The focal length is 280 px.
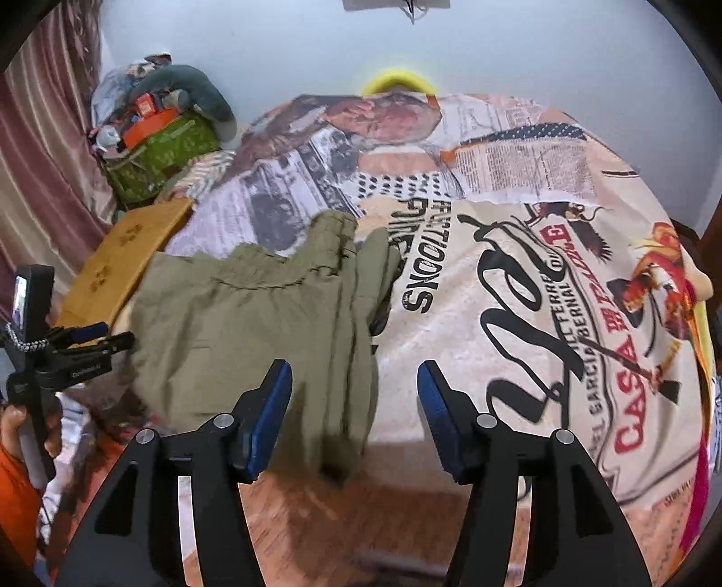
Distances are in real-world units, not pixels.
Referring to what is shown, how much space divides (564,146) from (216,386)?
47.6 cm

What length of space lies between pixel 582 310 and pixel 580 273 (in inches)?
1.83

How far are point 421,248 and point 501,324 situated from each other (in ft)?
0.294

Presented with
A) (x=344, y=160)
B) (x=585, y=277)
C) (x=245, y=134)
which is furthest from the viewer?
(x=245, y=134)

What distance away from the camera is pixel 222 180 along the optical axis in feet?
1.442

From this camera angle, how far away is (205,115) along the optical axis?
106.3cm

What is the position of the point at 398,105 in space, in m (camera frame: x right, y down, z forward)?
(0.080, -0.344, 0.403)

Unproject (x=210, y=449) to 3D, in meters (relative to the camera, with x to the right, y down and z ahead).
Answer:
(-0.039, 0.041, 0.062)

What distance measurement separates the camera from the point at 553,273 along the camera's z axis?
0.611 ft

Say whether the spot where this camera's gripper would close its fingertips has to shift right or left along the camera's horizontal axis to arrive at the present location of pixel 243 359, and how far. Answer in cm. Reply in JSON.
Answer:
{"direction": "left", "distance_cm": 8.2}

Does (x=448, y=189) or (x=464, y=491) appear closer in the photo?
(x=464, y=491)

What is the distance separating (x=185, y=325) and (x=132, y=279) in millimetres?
314

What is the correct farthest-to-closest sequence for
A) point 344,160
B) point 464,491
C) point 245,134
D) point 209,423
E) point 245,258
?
point 245,134
point 344,160
point 245,258
point 464,491
point 209,423

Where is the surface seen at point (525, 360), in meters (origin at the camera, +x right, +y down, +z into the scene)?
(0.108, 0.037, 0.147)

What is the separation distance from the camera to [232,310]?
0.218m

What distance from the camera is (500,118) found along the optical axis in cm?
31.6

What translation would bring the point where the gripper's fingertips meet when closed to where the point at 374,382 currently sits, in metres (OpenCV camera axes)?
(0.013, 0.015, 0.039)

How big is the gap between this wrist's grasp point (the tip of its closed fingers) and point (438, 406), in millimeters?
50

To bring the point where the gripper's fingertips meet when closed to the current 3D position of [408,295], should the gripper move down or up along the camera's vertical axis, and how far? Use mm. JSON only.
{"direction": "up", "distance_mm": 40}

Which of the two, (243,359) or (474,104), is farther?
(474,104)

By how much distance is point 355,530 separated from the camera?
0.131 meters

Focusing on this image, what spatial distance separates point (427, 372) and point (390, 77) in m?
1.230

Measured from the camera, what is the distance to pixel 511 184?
0.291 meters

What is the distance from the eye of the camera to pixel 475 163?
318 mm

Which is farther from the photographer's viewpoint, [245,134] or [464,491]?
[245,134]

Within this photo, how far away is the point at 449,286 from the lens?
0.190m

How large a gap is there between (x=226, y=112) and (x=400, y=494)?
63.07 inches
